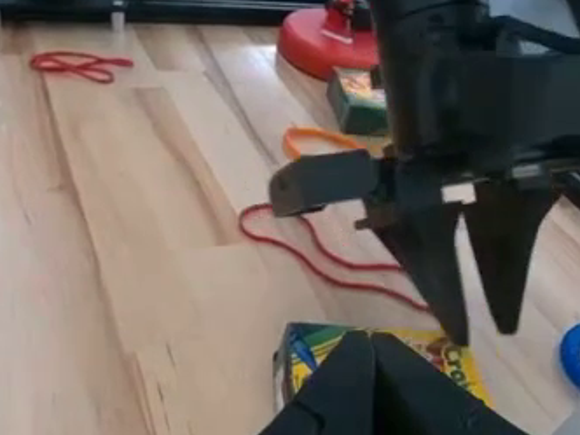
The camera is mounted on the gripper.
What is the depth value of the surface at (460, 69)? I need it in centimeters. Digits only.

23.7

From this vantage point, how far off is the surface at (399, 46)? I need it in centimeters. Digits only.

26.1

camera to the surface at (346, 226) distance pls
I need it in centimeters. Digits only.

39.5

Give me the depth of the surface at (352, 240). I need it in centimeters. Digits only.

38.4

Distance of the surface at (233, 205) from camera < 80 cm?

Yep.

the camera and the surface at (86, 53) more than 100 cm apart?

Nope.

